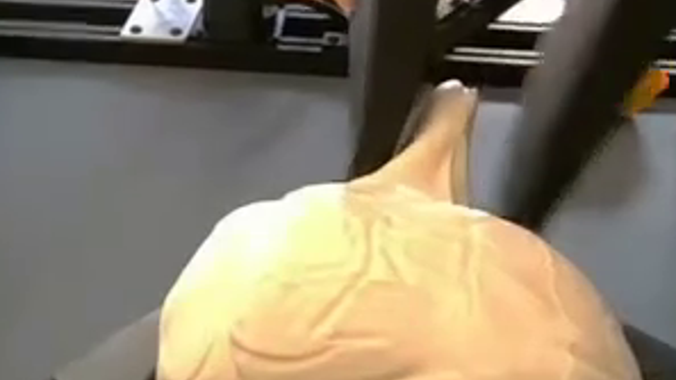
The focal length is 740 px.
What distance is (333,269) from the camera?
76mm

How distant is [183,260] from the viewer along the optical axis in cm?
38.8

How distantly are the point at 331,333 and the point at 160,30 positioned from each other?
0.506 m

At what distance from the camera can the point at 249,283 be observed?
0.077 meters

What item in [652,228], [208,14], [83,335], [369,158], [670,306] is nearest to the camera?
[369,158]

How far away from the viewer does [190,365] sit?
75 mm

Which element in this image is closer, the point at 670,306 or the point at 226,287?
the point at 226,287

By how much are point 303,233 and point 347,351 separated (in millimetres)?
16

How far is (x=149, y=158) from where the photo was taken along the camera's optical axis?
0.453 meters

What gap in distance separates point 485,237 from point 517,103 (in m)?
0.454

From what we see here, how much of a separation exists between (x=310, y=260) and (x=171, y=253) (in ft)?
1.067

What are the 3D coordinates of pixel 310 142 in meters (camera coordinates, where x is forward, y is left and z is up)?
(0.473, 0.018, 0.030)

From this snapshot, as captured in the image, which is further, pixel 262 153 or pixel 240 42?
pixel 240 42

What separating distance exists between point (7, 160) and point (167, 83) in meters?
0.126

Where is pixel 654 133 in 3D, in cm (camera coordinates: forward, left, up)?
(50.0, -21.1, 3.8)

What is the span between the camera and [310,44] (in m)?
0.538

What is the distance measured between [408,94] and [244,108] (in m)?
0.402

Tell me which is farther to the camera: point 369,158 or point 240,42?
point 240,42

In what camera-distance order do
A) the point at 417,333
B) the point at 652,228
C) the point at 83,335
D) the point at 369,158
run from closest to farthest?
the point at 417,333 → the point at 369,158 → the point at 83,335 → the point at 652,228

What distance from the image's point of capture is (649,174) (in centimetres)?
46.6

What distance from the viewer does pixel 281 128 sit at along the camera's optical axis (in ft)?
1.593

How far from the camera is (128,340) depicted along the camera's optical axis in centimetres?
8.4

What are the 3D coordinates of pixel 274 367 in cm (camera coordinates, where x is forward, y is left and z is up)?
(7.0, 0.6, -1.7)
